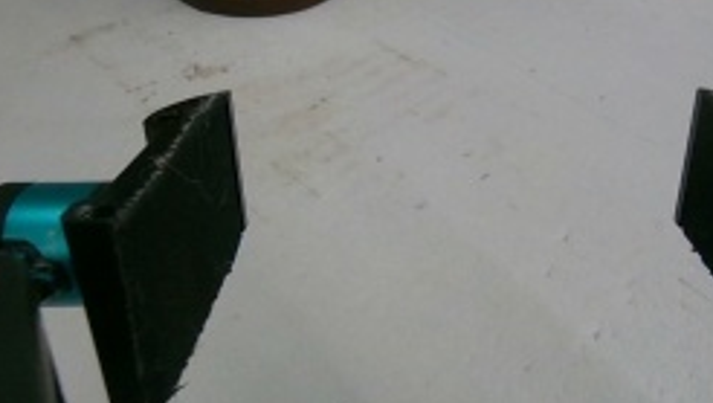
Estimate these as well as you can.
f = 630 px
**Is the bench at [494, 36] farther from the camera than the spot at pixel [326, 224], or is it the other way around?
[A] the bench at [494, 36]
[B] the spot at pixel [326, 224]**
A

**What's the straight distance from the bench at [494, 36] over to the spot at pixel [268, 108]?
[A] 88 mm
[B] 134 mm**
B

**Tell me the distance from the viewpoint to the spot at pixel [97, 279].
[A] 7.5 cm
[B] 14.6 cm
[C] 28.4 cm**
A

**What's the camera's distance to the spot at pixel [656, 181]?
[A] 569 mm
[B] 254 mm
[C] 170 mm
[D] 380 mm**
B

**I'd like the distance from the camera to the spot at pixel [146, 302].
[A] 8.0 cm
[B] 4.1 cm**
A

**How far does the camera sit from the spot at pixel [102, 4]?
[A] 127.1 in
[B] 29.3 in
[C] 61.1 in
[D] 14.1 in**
D

